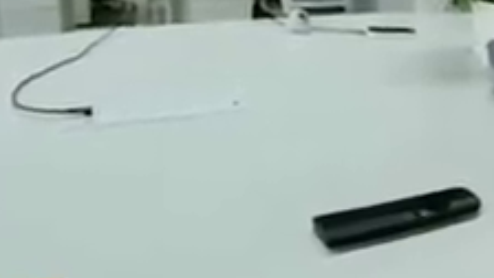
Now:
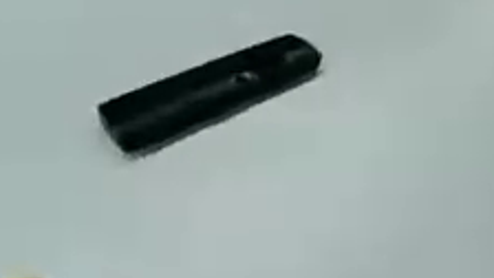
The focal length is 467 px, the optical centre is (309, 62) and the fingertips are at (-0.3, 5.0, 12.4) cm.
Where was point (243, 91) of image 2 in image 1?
[418, 222]
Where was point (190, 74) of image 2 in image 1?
[381, 206]
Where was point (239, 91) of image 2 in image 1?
[415, 221]
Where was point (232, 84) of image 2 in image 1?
[411, 217]
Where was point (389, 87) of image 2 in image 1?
out of view
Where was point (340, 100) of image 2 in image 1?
[492, 237]
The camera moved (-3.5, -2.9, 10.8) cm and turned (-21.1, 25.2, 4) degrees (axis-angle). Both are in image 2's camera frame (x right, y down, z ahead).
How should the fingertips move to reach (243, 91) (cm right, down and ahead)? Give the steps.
Match in image 1: (418, 222)
Lens distortion: too large to triangulate
Depth by eye: about 28.0 cm
Right of the camera = (x - centre x) * depth / focal length = (243 - 309) * 28.0 / 467 = -4.0 cm
Down from the camera = (y - centre y) * depth / focal length = (91 - 62) * 28.0 / 467 = 1.7 cm
From the fingertips = (right, down, depth) - fingertips = (-4.0, 1.7, 28.0) - (-0.3, 5.0, 12.4) = (-3.7, -3.3, 15.6) cm
Would closing now pinch that exact spot? no
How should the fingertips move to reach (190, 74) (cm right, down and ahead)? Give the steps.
Match in image 1: (381, 206)
Lens distortion: too large to triangulate
Depth by eye: about 28.1 cm
Right of the camera = (x - centre x) * depth / focal length = (190 - 309) * 28.1 / 467 = -7.2 cm
Down from the camera = (y - centre y) * depth / focal length = (74 - 62) * 28.1 / 467 = 0.7 cm
From the fingertips = (right, down, depth) - fingertips = (-7.2, 0.7, 28.1) - (-0.3, 5.0, 12.4) = (-6.9, -4.3, 15.7) cm
Would closing now pinch that exact spot? no
